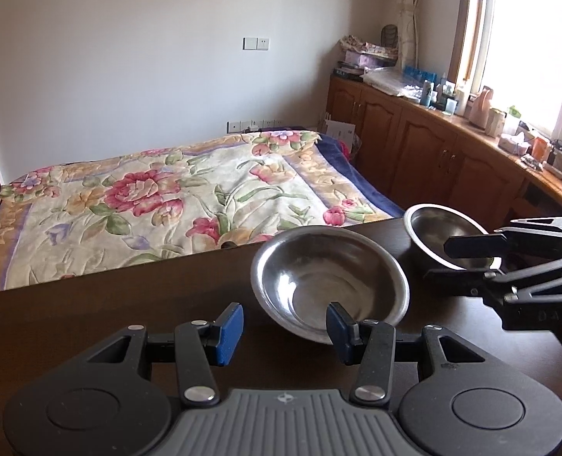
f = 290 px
depth of pixel x=307, y=14
Give it in m.
~1.56 m
Looking at this photo, is pixel x=91, y=295 or pixel x=284, y=226 farther from where the picture was taken?
pixel x=284, y=226
need distance pixel x=307, y=14 to pixel x=219, y=166
Give it in m.
~1.40 m
Checking: how far is pixel x=284, y=226 from pixel x=407, y=196 (m)?
~1.01 m
Need depth of pixel x=407, y=196 from the camera. Give it in m.
~1.50 m
Which object has the greater depth, pixel x=219, y=166 or pixel x=416, y=134?
pixel x=416, y=134
Depth reading at pixel x=289, y=2 (m)?
~1.48 m
Q: distance between pixel x=91, y=295 and pixel x=416, y=134 (m)?
~1.53 m
